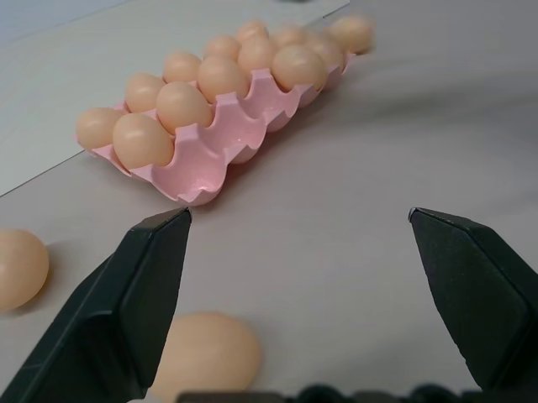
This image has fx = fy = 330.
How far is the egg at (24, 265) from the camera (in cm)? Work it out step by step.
True size ≈ 4.2 cm
Opposite edges: (24, 230), (24, 303)
Apparent size = 303 - 230 = 73 px
Distance = focal length · true size / apparent size = 330 · 4.2 / 73 = 19.0 cm
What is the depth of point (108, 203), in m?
0.24
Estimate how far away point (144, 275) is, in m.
0.07
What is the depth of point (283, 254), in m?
0.20
